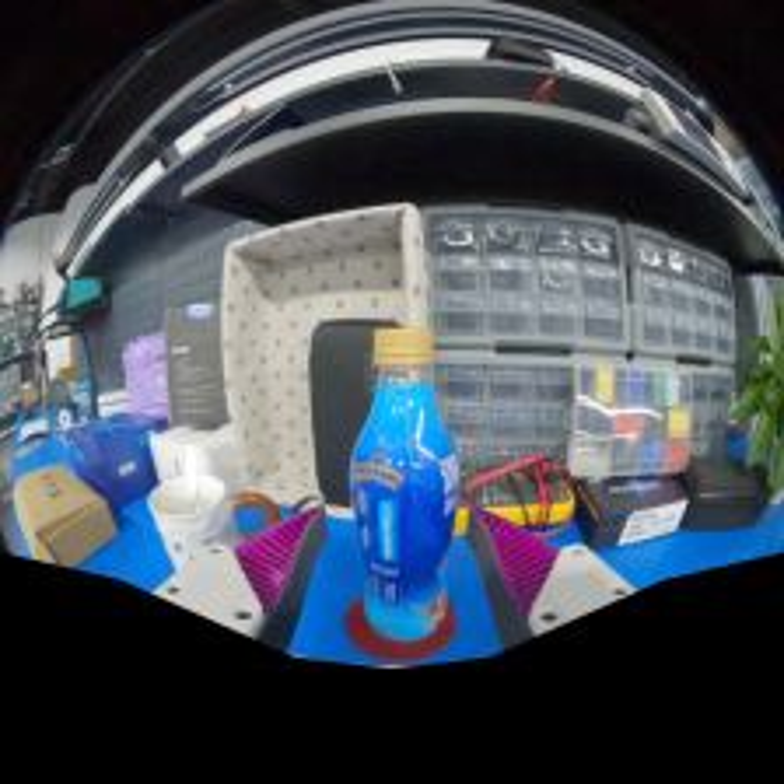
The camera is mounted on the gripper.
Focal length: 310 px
To push the white cup-like container @ 187,526 aside, should the gripper travel along the right or left part of the frame?

Left

Swinging the camera to the left, is the white cup-like container @ 187,526 lost from view earlier or later than the middle of the current shot?

Later

